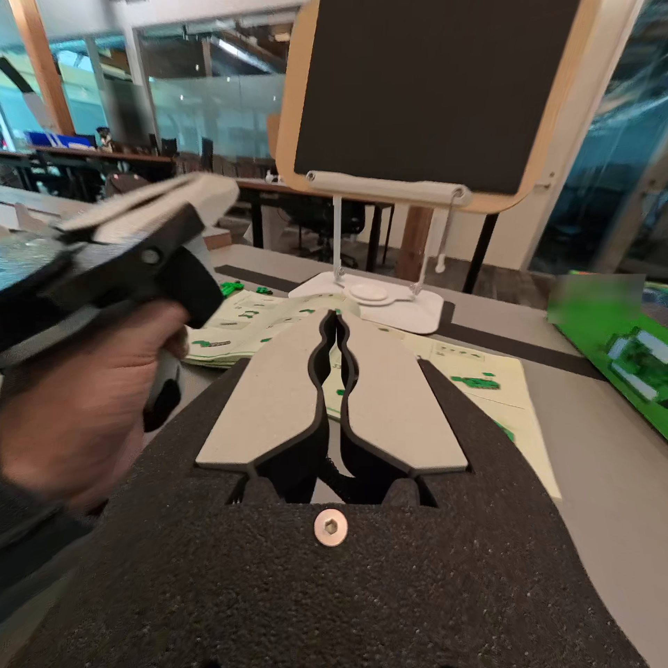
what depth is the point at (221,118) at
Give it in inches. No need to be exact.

About 165in.

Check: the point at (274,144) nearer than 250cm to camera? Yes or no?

Yes.

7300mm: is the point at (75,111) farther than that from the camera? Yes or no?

No.

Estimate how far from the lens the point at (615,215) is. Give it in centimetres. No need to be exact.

About 283cm.

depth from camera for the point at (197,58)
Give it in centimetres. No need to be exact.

About 393cm.

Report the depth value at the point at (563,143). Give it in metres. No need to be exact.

About 2.71m.

